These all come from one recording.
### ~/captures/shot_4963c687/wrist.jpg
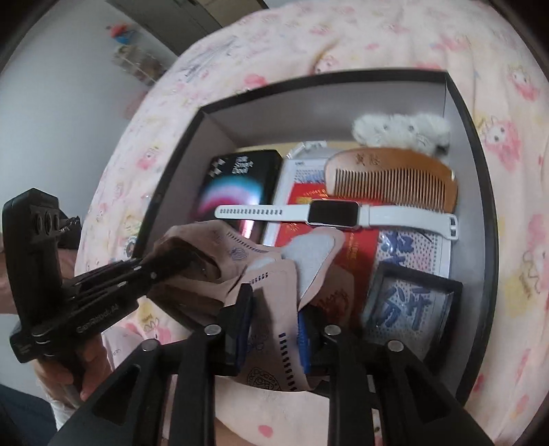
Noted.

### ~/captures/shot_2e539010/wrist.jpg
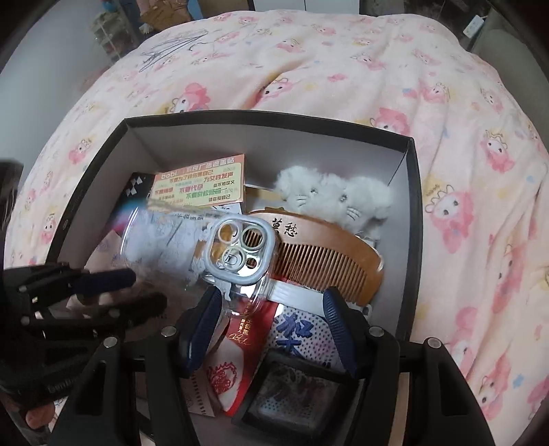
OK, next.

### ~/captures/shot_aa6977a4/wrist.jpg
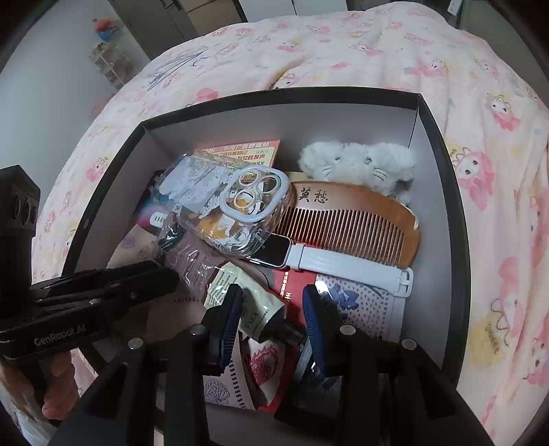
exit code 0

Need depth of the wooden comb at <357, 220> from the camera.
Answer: Approximately 13.8cm.
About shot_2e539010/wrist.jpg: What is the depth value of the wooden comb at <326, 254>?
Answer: Looks like 15.1cm.
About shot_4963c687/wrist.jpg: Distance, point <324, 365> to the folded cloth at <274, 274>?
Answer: The distance is about 5.9cm.
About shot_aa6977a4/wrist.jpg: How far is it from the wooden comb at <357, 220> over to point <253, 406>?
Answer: Around 14.4cm.
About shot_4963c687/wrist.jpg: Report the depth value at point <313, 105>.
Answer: That's 19.1cm.
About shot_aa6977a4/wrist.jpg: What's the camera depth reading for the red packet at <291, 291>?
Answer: Somewhere near 13.9cm.
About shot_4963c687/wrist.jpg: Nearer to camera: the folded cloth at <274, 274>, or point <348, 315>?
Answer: That's the folded cloth at <274, 274>.
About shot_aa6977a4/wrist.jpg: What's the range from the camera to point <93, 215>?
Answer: 16.4cm, roughly.
